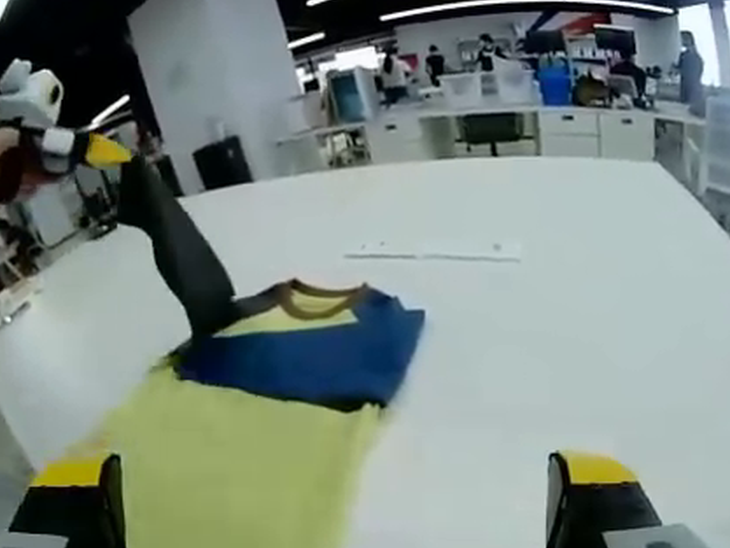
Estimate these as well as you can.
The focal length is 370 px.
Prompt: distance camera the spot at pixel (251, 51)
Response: About 273.2 centimetres.

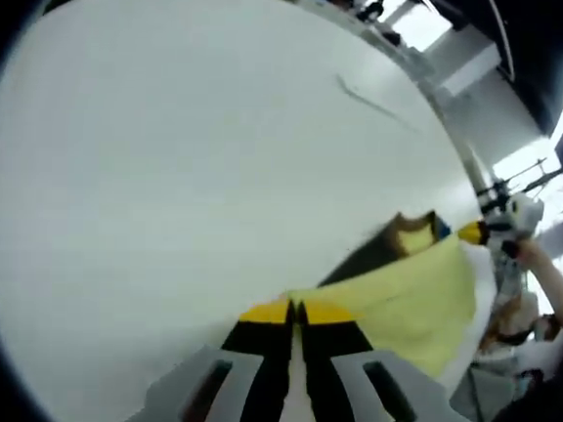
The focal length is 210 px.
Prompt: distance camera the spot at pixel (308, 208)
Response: About 15.7 centimetres.

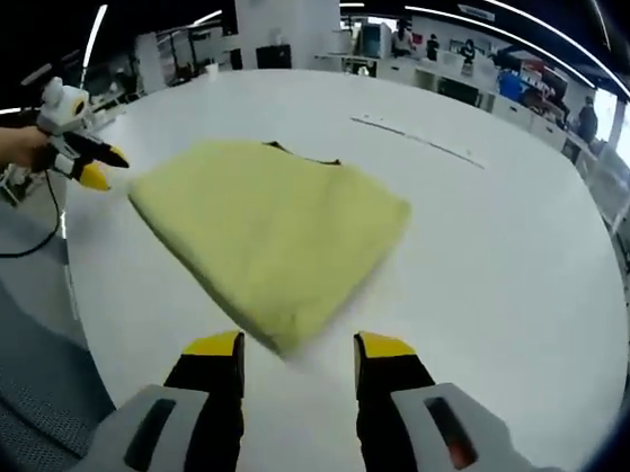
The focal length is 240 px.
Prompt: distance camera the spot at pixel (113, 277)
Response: About 18.9 centimetres.

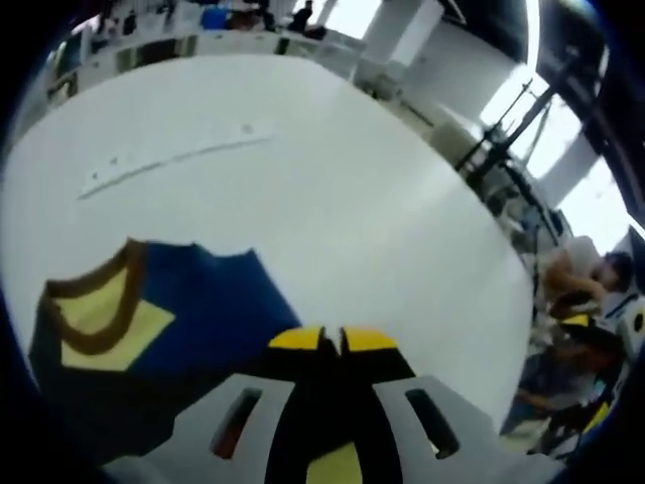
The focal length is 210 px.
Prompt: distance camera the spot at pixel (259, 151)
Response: About 24.9 centimetres.

